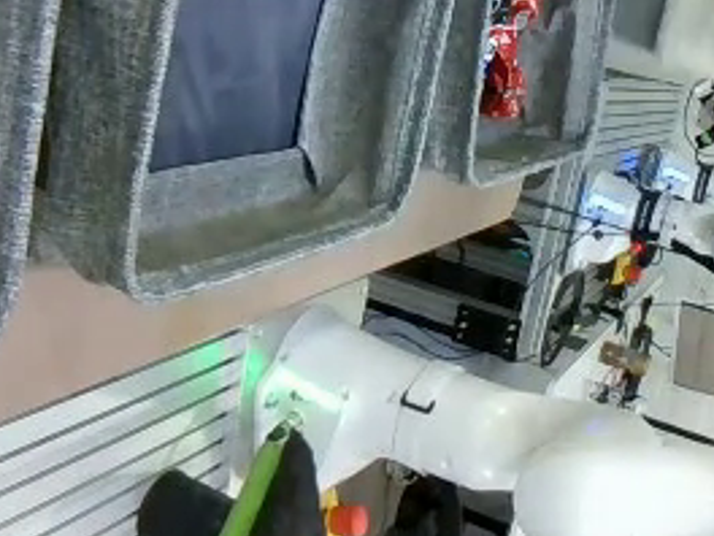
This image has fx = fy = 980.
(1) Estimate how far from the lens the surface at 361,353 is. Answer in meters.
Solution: 1.006 m
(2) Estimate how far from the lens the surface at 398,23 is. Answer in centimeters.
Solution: 62.9 cm
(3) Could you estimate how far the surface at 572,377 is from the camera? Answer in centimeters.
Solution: 228.5 cm
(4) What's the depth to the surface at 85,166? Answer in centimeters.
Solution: 41.6 cm
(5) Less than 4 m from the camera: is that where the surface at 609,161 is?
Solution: Yes
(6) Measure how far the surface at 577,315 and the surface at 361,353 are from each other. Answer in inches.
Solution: 55.3 in
